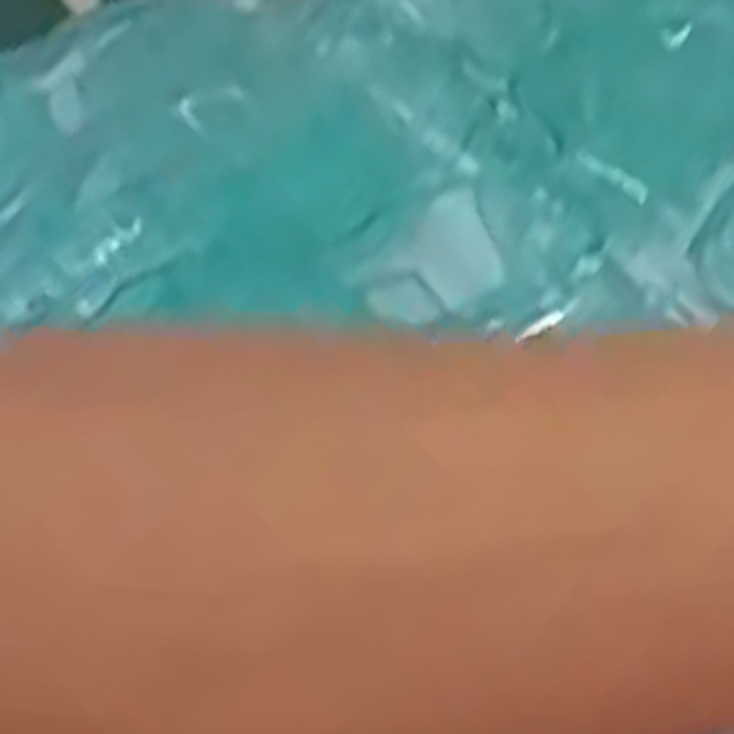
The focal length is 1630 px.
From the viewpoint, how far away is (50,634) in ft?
0.608

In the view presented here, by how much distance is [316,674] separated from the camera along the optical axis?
192 millimetres

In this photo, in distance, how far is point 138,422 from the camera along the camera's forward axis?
0.625ft

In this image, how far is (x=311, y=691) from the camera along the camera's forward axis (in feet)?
0.631

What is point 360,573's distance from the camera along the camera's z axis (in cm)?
19.0

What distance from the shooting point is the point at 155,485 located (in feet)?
0.620

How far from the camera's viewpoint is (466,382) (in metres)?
0.198

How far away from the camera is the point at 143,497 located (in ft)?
0.618

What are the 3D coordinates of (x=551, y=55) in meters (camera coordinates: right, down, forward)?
(0.043, -0.073, 0.375)

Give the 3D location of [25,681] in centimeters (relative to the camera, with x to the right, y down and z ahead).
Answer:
(-3.8, 3.4, 18.5)

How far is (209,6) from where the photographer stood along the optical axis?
1.237ft

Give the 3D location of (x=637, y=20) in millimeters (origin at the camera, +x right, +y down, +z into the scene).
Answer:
(65, -83, 383)
